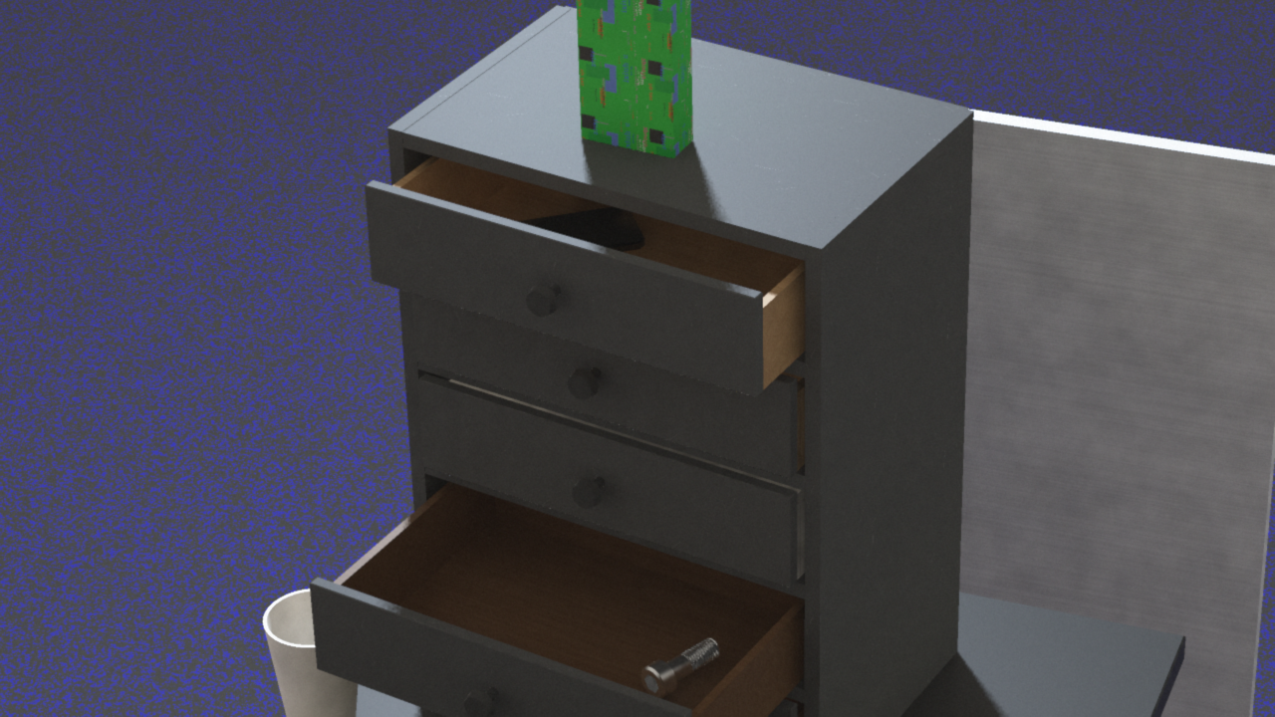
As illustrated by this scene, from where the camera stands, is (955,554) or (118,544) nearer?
(955,554)

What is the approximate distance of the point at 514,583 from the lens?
3226 millimetres

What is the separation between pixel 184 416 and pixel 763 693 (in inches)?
100.11

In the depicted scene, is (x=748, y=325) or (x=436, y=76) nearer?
(x=748, y=325)

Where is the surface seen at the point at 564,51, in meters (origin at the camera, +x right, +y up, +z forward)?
(-0.066, 0.276, 3.149)

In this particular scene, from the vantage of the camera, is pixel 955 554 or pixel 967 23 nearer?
pixel 955 554

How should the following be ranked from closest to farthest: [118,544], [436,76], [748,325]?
1. [748,325]
2. [118,544]
3. [436,76]

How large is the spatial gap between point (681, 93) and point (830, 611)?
1.548 ft

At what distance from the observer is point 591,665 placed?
10.224 feet

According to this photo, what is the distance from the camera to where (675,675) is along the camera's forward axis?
307.1 cm

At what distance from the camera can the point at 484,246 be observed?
2.940 metres

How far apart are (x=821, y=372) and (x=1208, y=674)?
3.494 feet

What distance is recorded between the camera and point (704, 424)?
2.981 m

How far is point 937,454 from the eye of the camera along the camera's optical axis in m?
3.167

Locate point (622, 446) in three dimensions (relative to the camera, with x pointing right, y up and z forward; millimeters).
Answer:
(-13, -77, 3046)

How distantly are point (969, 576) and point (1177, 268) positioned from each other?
0.477 metres

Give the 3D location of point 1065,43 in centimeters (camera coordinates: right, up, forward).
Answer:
(78.6, 57.9, 644.3)

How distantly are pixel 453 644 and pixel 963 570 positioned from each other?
3.218 feet

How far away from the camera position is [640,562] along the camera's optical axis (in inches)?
127.56

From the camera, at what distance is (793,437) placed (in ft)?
9.651

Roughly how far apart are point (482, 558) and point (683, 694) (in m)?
0.282

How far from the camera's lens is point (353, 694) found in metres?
3.243

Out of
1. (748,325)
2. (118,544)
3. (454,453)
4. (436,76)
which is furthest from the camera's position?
(436,76)
